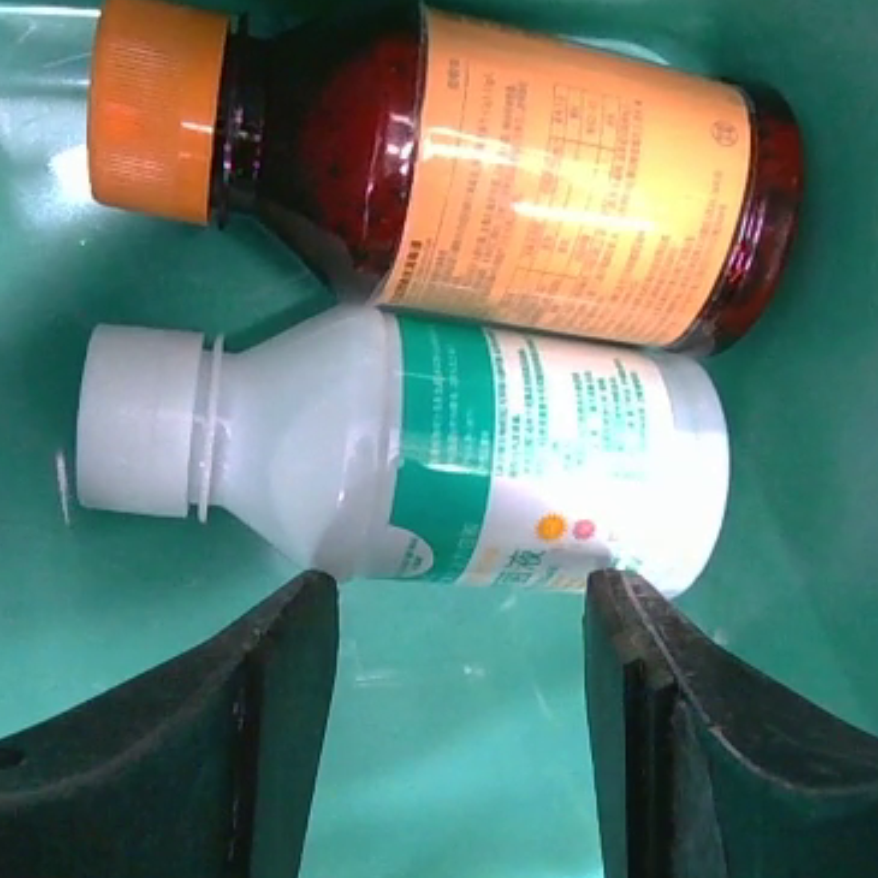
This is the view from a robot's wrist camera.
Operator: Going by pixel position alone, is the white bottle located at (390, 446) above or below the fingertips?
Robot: above
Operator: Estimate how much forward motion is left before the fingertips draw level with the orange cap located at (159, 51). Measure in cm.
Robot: roughly 3.8 cm
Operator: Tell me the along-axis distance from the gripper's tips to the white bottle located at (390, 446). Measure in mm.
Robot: roughly 8 mm
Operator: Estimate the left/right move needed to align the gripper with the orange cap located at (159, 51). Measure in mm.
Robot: left: 37 mm
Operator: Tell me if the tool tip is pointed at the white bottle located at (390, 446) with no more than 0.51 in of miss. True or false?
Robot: false
